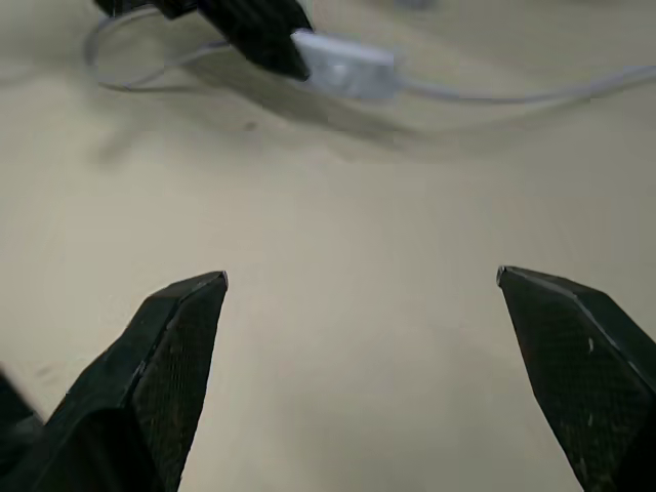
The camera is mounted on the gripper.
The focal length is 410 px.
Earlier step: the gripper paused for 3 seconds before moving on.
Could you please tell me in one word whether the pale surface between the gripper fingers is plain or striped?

Plain

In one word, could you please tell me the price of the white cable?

Unknown

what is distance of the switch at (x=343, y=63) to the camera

Relative to the camera, the switch at (x=343, y=63) sits at a depth of 20.5 cm.

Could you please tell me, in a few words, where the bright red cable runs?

The cable is white, along the top.

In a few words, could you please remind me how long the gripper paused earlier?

It paused for 3 seconds.

